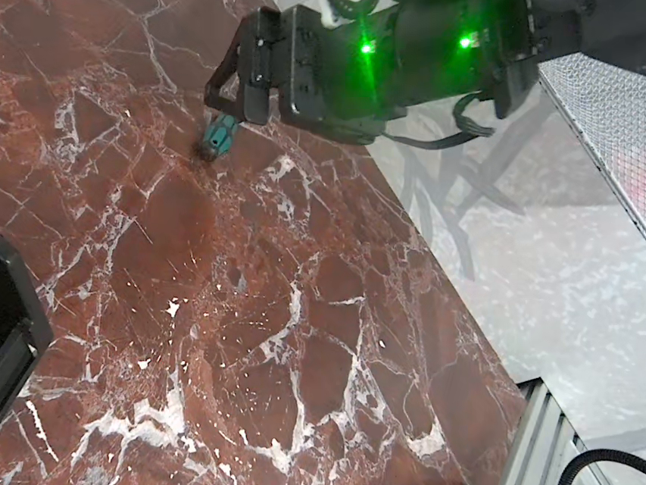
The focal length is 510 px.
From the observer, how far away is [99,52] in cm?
41.4

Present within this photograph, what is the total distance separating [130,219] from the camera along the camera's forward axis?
36.3 centimetres

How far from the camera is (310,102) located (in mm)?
342

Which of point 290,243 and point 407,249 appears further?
point 407,249

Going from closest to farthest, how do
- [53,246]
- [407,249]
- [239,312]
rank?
1. [53,246]
2. [239,312]
3. [407,249]

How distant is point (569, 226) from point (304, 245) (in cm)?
35.3

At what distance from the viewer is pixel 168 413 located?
0.318 metres

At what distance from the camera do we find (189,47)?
0.513 metres

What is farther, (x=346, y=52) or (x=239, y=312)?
(x=239, y=312)

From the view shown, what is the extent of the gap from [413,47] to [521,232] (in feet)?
1.510

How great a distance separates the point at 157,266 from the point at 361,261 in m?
0.261

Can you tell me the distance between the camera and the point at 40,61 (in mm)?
362

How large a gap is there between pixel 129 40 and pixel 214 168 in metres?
0.136

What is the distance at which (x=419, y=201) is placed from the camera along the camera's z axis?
2.476ft

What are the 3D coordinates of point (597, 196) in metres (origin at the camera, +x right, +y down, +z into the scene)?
(0.295, -0.046, 0.676)

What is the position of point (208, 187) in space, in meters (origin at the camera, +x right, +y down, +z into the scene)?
(-0.104, -0.045, 0.444)

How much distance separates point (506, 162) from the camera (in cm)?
69.9

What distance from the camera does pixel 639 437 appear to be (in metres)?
0.742

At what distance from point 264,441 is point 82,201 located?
0.210 m

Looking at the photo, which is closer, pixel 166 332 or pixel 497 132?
pixel 166 332

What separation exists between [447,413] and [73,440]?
40.3cm

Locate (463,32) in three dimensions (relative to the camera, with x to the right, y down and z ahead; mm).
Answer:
(65, -98, 289)

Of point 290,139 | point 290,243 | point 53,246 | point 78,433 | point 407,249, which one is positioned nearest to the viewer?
point 78,433
